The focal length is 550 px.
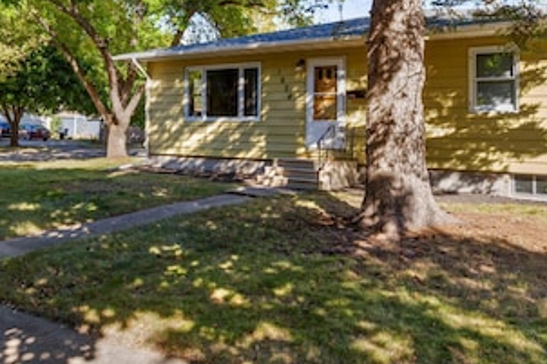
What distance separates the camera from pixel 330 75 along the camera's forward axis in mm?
12275

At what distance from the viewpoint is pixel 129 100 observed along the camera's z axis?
2109cm

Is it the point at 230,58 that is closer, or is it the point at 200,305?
the point at 200,305

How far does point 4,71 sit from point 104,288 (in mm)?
17514

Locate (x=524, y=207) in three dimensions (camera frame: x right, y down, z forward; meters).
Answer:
(3.93, 0.34, 9.37)

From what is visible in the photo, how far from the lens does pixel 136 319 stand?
14.0 ft

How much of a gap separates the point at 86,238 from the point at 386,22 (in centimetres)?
460

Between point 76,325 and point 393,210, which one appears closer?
point 76,325

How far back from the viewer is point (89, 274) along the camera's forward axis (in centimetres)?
525

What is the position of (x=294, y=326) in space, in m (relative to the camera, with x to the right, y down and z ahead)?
(0.13, 1.02, 4.22)

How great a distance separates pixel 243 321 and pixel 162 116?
11.3 meters

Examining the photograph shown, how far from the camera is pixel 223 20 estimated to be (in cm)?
1964

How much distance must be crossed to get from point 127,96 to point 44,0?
4.87 metres

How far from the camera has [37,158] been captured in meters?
21.2

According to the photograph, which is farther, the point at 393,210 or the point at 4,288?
the point at 393,210

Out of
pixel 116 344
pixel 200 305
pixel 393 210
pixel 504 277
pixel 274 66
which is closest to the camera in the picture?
pixel 116 344

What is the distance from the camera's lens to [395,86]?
704 centimetres

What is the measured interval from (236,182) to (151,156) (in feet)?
13.0

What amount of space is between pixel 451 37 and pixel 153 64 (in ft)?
26.5

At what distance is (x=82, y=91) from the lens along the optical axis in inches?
1113

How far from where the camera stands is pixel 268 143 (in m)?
13.0

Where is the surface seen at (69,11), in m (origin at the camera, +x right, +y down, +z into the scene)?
(-6.79, -5.64, 17.15)

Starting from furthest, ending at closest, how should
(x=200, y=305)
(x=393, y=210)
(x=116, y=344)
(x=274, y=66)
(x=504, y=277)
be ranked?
(x=274, y=66)
(x=393, y=210)
(x=504, y=277)
(x=200, y=305)
(x=116, y=344)
